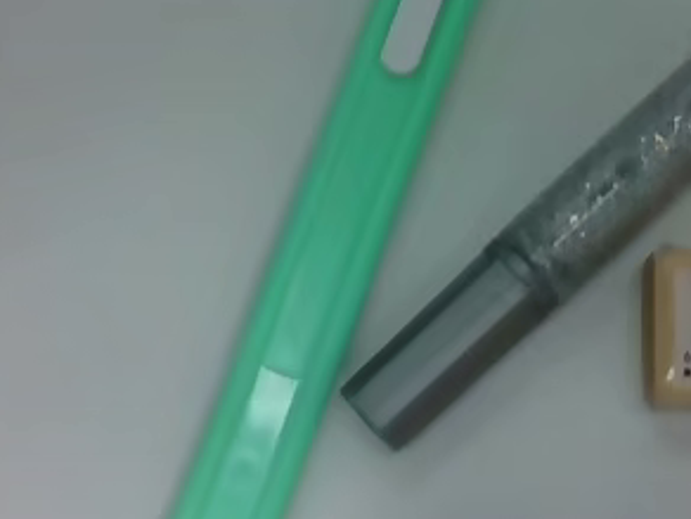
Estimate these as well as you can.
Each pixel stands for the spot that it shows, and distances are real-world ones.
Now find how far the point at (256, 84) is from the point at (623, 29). Roughly 59 mm.
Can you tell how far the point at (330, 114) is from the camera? Roughly 223 mm.
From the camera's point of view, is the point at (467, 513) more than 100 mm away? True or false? True.
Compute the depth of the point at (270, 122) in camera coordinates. Roughly 224 mm.
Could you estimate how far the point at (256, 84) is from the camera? Roughly 226 mm.
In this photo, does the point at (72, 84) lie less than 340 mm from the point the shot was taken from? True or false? True.
